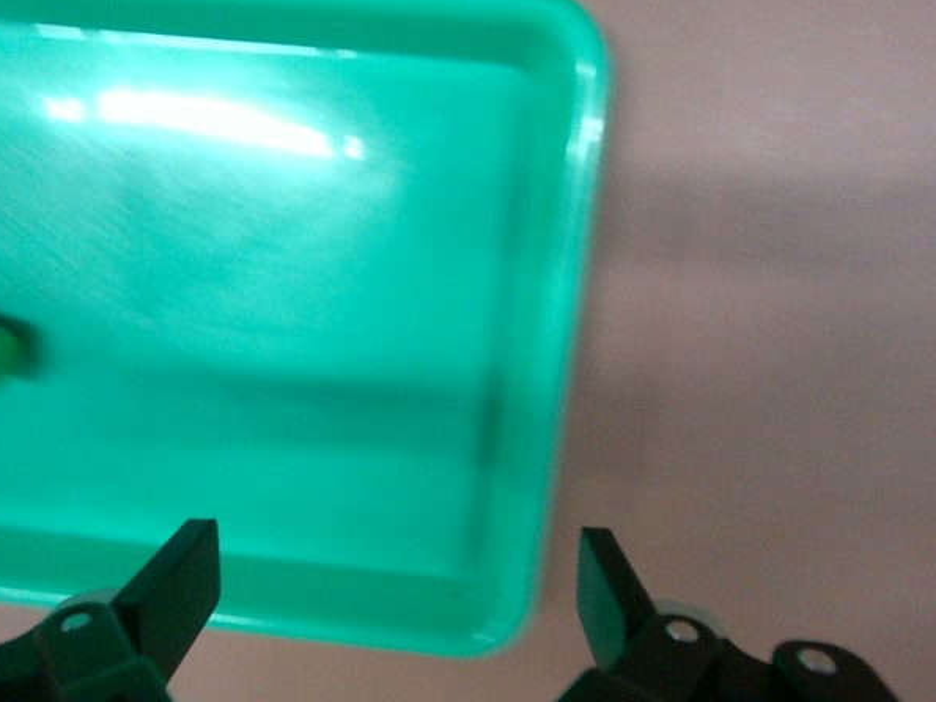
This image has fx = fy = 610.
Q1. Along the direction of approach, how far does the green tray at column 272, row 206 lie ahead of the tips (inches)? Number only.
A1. 2.9

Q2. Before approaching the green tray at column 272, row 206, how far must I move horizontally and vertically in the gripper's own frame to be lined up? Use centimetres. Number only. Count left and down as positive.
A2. 5.2, -10.3

